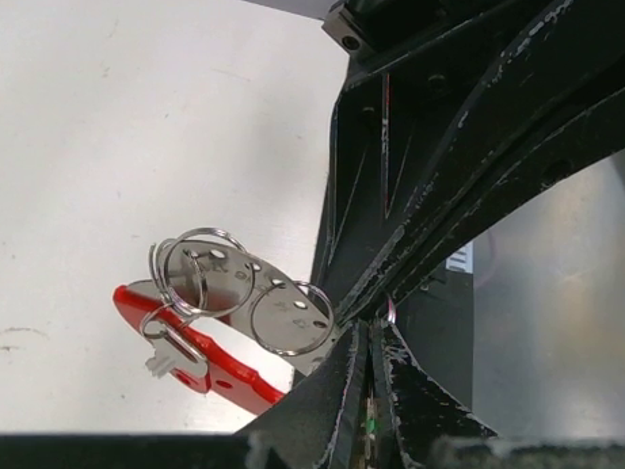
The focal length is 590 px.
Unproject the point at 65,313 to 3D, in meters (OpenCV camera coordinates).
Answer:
(-0.206, 0.068, 0.518)

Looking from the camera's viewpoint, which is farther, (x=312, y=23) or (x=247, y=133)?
(x=312, y=23)

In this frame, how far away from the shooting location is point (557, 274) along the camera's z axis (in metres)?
0.61

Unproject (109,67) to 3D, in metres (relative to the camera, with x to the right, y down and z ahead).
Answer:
(-0.219, -0.182, 0.677)

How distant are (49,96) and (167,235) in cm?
20.7

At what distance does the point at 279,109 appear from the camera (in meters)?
0.68

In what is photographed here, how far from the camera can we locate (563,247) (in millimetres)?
634

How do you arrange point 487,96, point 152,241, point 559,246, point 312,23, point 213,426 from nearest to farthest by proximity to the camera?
point 487,96, point 213,426, point 152,241, point 559,246, point 312,23

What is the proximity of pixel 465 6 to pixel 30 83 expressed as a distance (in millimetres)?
603

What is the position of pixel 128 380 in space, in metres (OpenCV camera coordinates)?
(-0.149, 0.120, 0.495)

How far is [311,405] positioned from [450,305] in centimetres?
50.7

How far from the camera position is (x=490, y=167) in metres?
0.15

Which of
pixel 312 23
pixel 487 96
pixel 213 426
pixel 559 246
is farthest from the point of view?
pixel 312 23

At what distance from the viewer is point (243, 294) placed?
15.9 centimetres

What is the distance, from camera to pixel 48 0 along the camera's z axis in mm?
720

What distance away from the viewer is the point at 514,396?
1.742 feet

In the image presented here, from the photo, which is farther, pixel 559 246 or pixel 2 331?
pixel 559 246

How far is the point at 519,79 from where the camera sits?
0.453 feet

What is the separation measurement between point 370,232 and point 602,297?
1.755 ft

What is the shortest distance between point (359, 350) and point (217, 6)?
721 mm

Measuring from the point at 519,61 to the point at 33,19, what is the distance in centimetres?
69.5

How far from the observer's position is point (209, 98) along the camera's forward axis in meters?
0.67

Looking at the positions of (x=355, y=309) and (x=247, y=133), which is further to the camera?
(x=247, y=133)
